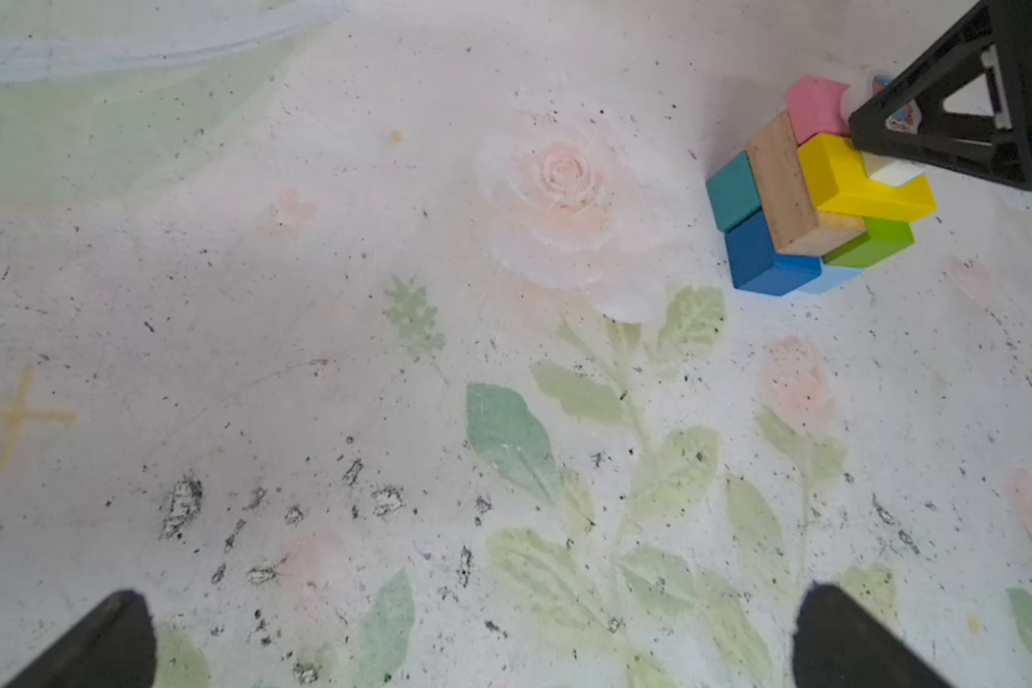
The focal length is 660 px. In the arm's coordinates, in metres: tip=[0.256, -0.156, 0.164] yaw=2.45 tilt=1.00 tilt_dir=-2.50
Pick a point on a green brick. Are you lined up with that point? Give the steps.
Green brick: pixel (886, 236)
Going straight down, the gripper lands at: (317, 635)
Error right in the image ≈ 0.240 m
Error up in the image ≈ 0.153 m
Image right, in the arm's axes = (cos(yaw), sin(yaw)) = (cos(2.45), sin(2.45)) = (-0.770, 0.638)
Image up, in the arm's axes = (-sin(yaw), cos(yaw)) = (-0.638, -0.770)
Move = error right × image right + error up × image up = 0.240 × (-0.770, 0.638) + 0.153 × (-0.638, -0.770) = (-0.282, 0.035) m
Goal = tip + move = (0.256, -0.156) + (-0.282, 0.035) = (-0.026, -0.121) m
Distance to move = √((-0.282)² + 0.035²) = 0.284 m
Lined up (within 0.02 m)? 0.284 ≥ 0.02, so no
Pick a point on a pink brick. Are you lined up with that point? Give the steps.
Pink brick: pixel (813, 100)
Going straight down, the gripper lands at: (317, 635)
Error right in the image ≈ 0.195 m
Error up in the image ≈ 0.203 m
Image right, in the arm's axes = (cos(yaw), sin(yaw)) = (cos(2.45), sin(2.45)) = (-0.770, 0.638)
Image up, in the arm's axes = (-sin(yaw), cos(yaw)) = (-0.638, -0.770)
Move = error right × image right + error up × image up = 0.195 × (-0.770, 0.638) + 0.203 × (-0.638, -0.770) = (-0.280, -0.032) m
Goal = tip + move = (0.256, -0.156) + (-0.280, -0.032) = (-0.024, -0.188) m
Distance to move = √((-0.280)² + (-0.032)²) = 0.282 m
Lined up (within 0.02 m)? 0.282 ≥ 0.02, so no
